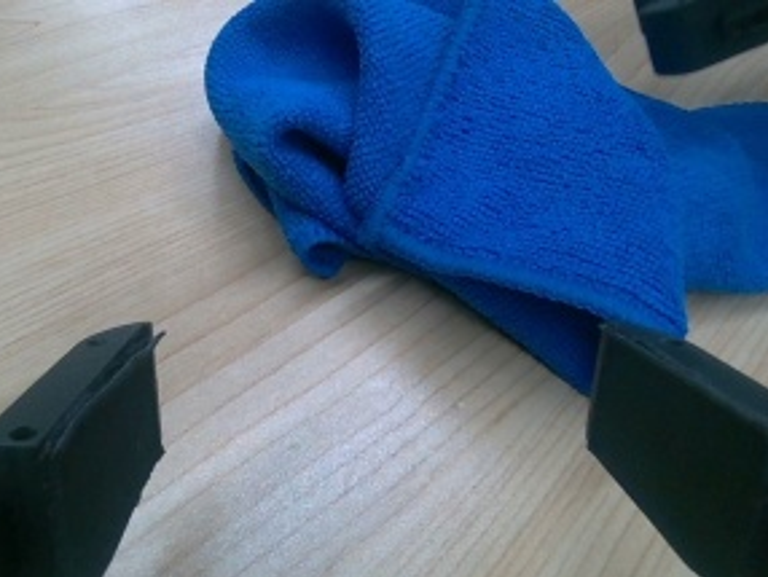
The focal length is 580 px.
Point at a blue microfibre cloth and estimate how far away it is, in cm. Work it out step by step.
Pixel: (452, 154)
Edges: (473, 305), (588, 44)
Size in the image = sqrt((588 - 473)^2 + (305 - 44)^2) = 285 px
True size: about 8.0 cm
Distance = focal length * true size / size in the image = 580 * 8.0 / 285 = 16.3 cm
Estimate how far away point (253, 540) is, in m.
0.126
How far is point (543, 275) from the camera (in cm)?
14.0
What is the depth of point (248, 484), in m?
0.133
